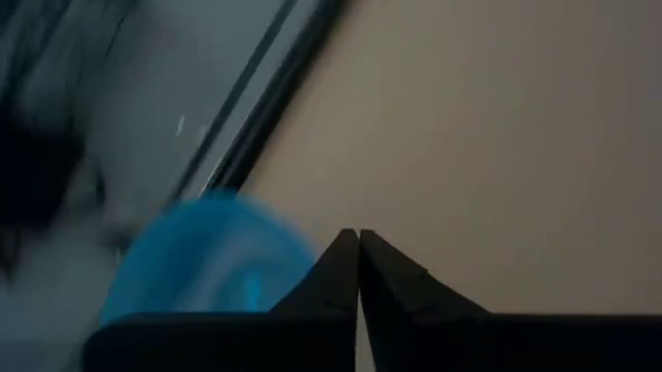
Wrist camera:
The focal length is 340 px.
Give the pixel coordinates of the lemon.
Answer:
I don't see a lemon.
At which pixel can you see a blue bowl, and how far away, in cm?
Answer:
column 202, row 257, 27.8 centimetres
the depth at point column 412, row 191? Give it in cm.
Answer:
Estimated at 23.4 centimetres.
